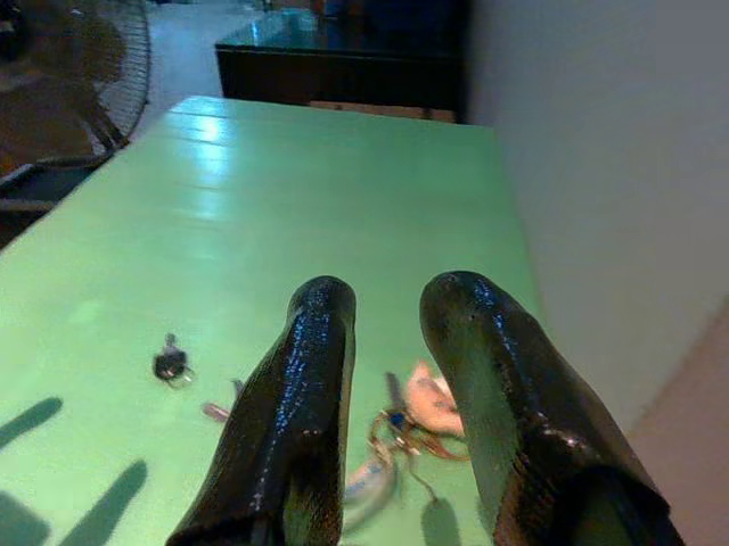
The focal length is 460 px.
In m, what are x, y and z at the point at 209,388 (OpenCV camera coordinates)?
(-0.101, 0.076, 0.297)

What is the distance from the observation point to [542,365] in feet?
0.220

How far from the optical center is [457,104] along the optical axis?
0.943 meters

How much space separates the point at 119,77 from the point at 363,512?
2.770 feet

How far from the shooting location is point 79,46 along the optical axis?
76.8cm

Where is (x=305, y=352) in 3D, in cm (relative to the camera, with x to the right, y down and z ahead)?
(-0.9, 1.2, 6.9)

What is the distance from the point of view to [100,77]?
810 millimetres

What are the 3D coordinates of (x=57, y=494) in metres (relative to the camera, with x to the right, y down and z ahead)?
(-0.165, 0.119, 0.244)

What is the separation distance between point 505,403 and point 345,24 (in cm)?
115.7

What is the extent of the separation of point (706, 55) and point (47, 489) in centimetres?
39.5

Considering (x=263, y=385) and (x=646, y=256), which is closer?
(x=263, y=385)

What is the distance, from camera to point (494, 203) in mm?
494

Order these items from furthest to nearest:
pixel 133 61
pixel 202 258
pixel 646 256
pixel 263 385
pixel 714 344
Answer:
pixel 133 61 > pixel 202 258 > pixel 646 256 > pixel 714 344 > pixel 263 385

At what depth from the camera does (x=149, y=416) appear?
280mm

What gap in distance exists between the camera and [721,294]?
18.3 cm

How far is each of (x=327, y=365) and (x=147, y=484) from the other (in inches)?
9.41

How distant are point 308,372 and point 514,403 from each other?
0.096 feet

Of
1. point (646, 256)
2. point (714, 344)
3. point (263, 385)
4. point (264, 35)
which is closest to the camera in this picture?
point (263, 385)

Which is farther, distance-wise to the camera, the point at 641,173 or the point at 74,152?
the point at 74,152

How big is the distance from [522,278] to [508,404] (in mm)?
354

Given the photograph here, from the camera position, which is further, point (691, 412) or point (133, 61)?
point (133, 61)

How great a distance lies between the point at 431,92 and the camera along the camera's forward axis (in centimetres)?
93.2

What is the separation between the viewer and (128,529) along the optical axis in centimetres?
23.4
